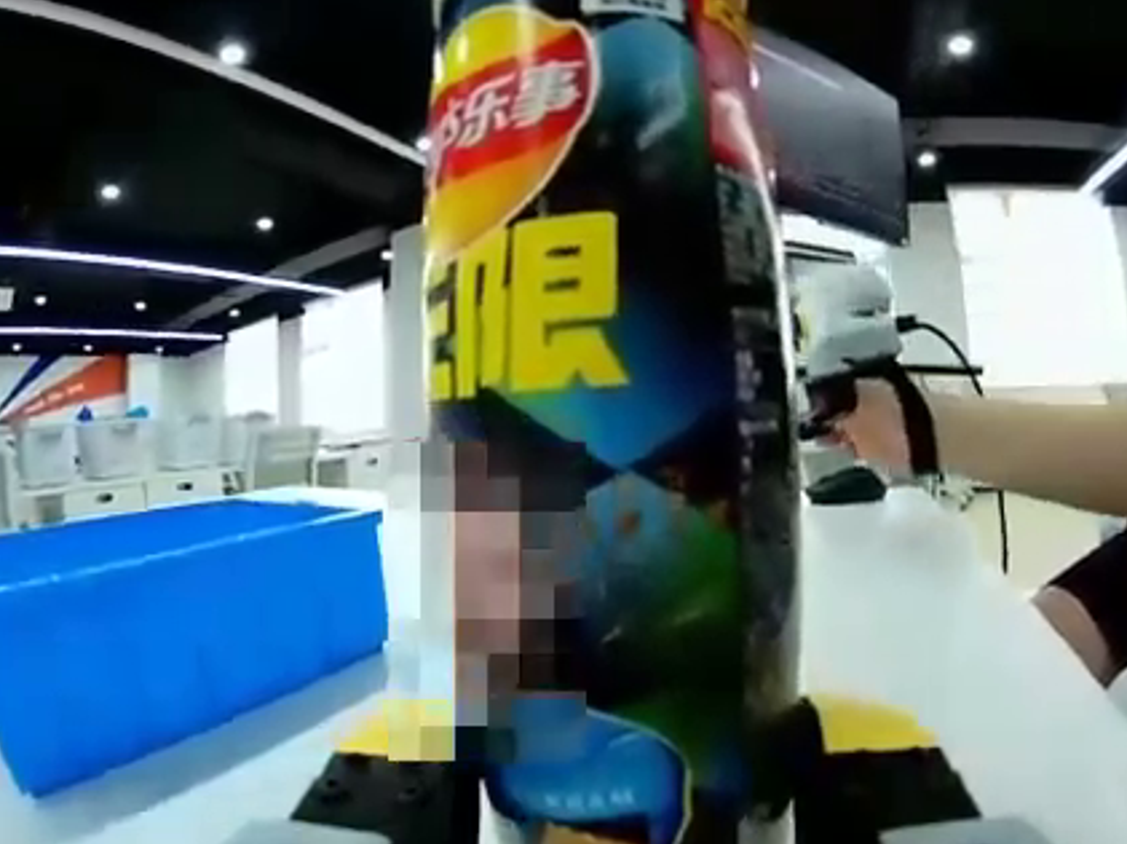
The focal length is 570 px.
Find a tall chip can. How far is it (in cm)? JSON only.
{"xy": [609, 330], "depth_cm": 6.3}
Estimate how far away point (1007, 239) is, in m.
3.625
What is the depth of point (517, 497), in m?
0.065
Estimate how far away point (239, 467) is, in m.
2.157
